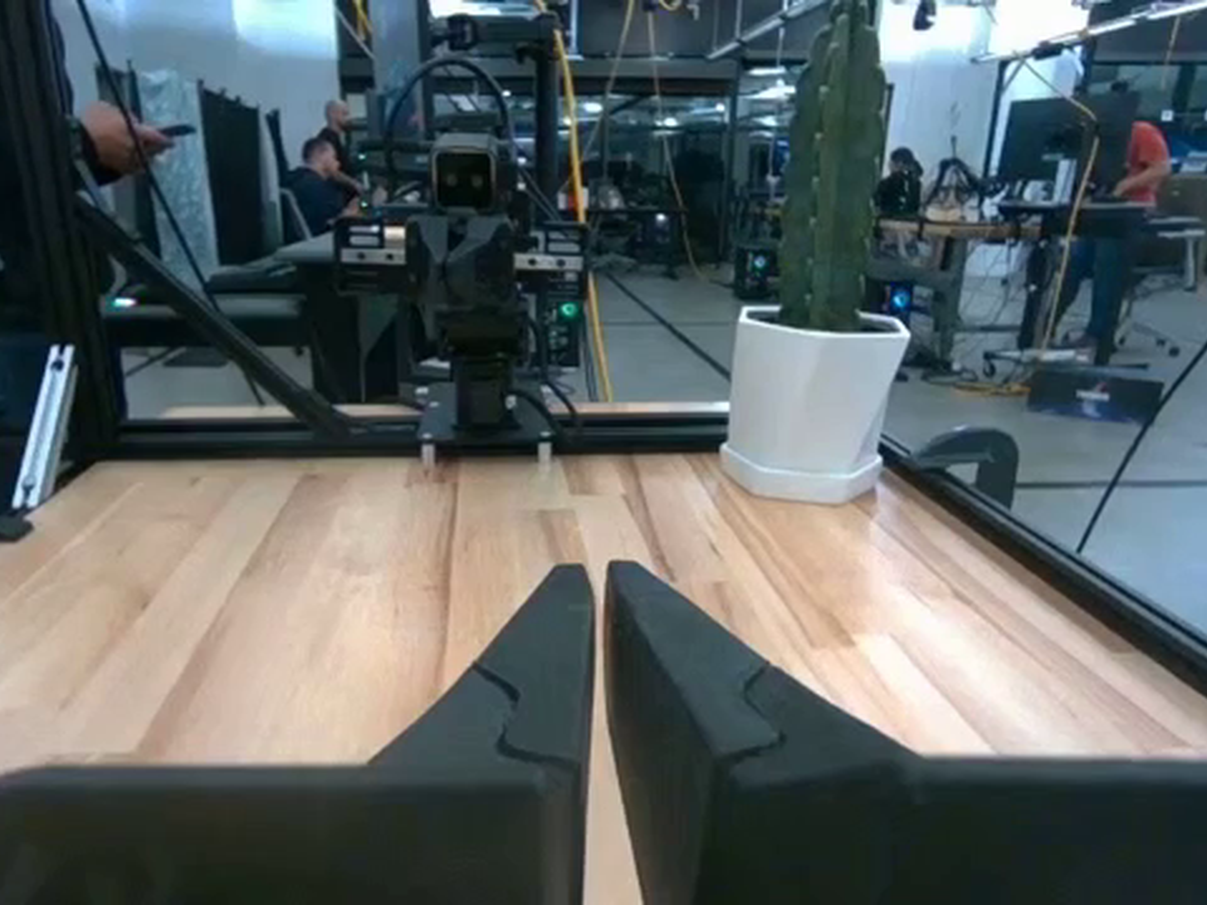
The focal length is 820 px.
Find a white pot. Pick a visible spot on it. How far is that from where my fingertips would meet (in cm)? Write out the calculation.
Where the fingertips would meet: at (601, 595), depth ≈ 10.9 cm
White pot: at (810, 385), depth ≈ 62.3 cm
Ahead = object depth − fingertip depth = 62.3 − 10.9 = 51.4 cm
Right of the fingertips ≈ 21.1 cm
Down from the fingertips ≈ -7.3 cm
Distance = √(ahead² + right² + down²) = √(51.4² + 21.1² + (-7.3)²) = 56.0 cm
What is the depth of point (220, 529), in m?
0.61
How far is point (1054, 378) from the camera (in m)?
4.13
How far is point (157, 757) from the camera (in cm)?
36.9
